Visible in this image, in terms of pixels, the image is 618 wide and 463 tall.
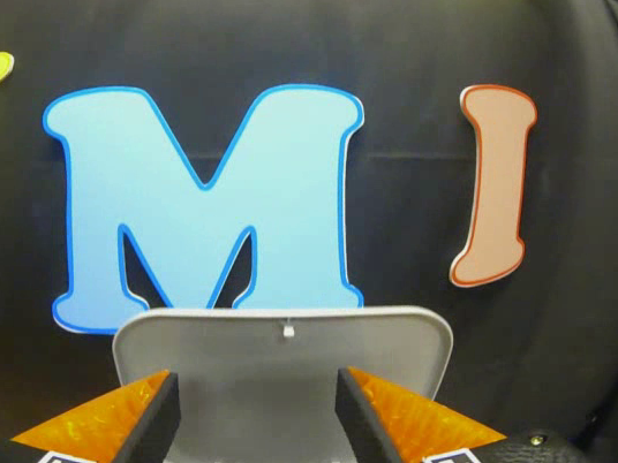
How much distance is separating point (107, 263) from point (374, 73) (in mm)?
384

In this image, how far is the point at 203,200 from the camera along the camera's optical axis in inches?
13.85

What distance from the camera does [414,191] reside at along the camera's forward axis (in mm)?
414

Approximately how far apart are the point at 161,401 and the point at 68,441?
0.044 metres

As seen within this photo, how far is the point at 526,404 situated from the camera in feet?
1.720

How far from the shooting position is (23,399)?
0.364 meters

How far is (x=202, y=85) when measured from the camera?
1.166ft

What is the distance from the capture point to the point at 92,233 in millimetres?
331

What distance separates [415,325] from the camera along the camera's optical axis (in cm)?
18.8

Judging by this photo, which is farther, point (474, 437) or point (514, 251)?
point (514, 251)

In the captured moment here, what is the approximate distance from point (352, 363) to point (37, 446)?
6.37 inches

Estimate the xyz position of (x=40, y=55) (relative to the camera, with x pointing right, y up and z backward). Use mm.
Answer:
(-321, 248, -314)

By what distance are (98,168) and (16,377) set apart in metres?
0.364

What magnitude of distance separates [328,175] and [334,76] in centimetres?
13.3

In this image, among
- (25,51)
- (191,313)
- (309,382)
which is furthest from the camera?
(25,51)

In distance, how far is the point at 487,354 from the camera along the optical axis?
495 mm

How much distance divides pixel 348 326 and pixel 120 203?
0.272 m

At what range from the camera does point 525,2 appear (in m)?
0.443

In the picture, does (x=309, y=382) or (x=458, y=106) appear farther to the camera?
(x=458, y=106)

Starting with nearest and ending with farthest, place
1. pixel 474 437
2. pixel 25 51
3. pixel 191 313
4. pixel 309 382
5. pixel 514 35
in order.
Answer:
pixel 474 437 → pixel 191 313 → pixel 309 382 → pixel 25 51 → pixel 514 35

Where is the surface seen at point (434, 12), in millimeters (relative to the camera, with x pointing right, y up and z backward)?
(191, 343, -412)

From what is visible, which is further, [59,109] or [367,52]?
[367,52]

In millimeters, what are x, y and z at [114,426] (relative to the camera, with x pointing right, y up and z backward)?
(-58, -71, -89)
